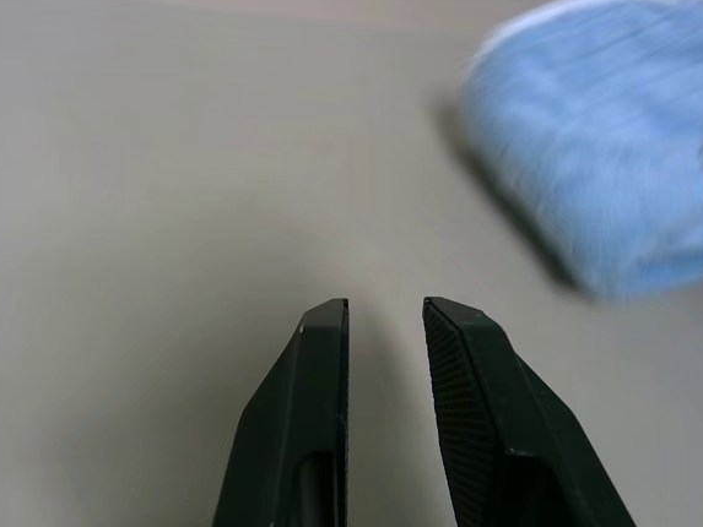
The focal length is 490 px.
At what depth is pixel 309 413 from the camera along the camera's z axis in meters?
0.06

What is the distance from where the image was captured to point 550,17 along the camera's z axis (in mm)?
173

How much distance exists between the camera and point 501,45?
0.17 metres

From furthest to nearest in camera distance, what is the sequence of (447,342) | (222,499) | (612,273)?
(612,273)
(447,342)
(222,499)

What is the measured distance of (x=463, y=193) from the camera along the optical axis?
0.18 m

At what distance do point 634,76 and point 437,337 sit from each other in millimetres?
142

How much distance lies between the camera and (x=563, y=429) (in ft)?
0.20

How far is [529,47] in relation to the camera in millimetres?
171

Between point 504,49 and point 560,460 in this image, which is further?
point 504,49

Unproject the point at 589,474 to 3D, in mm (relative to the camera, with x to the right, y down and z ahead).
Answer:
(29, 26, 59)

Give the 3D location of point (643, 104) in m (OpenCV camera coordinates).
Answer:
(0.100, -0.055, 0.168)

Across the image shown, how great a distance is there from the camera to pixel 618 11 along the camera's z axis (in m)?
0.17

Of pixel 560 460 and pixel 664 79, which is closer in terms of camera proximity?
pixel 560 460

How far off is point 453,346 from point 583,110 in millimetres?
129

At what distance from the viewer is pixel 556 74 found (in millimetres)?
170

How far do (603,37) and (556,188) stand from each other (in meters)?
0.06

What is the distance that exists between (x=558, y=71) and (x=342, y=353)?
14.6 centimetres

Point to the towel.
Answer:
(618, 139)
